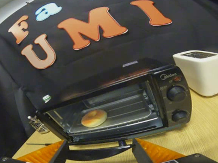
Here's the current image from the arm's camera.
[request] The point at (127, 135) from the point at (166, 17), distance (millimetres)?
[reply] ~731 mm.
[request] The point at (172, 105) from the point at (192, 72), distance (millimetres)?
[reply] ~226 mm.
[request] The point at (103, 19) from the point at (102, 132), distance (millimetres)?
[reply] ~640 mm.
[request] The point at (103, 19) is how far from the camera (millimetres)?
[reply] ~603 mm.
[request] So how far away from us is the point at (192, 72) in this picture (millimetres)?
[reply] ~348 mm.
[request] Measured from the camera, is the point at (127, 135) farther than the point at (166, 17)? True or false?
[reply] False.
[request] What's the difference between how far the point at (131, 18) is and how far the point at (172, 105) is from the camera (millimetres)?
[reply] ~367 mm.
